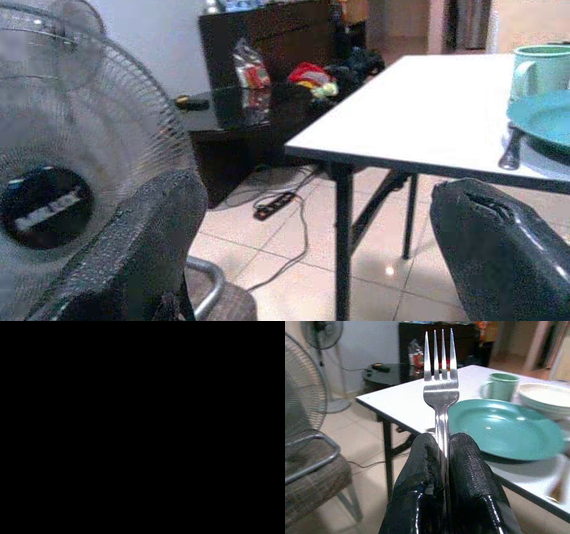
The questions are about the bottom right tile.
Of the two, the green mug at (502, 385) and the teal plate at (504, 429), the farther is the green mug.
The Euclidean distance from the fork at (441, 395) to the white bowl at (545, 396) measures 0.505 meters.
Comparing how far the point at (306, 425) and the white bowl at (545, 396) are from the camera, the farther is the point at (306, 425).
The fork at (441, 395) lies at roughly 0.117 meters from the camera.
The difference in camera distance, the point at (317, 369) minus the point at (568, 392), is 0.163 meters.
